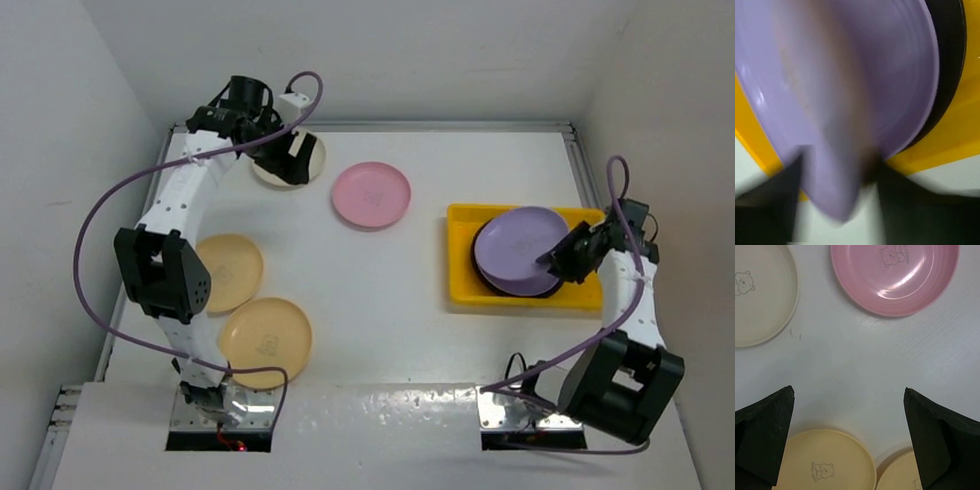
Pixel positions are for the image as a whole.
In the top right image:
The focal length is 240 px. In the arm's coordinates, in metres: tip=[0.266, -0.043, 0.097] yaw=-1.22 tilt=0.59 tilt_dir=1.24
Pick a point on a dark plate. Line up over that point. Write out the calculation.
Dark plate: at (945, 34)
Where the gripper would land: (891, 89)
Offset right in the picture ≈ 0.044 m
Offset up in the picture ≈ 0.063 m
Picture right, in the arm's axes = (cos(yaw), sin(yaw)) = (cos(-1.22), sin(-1.22)) = (0.344, -0.939)
Picture up, in the arm's axes = (-sin(yaw), cos(yaw)) = (0.939, 0.344)
Move = offset right × picture right + offset up × picture up = 0.044 × (0.344, -0.939) + 0.063 × (0.939, 0.344) = (0.074, -0.020) m
Goal = tip + move = (0.266, -0.043) + (0.074, -0.020) = (0.340, -0.063) m
Length of the move = √(0.074² + (-0.020)²) = 0.077 m
Lined up before moving (within 0.02 m)? 0.077 ≥ 0.02, so no
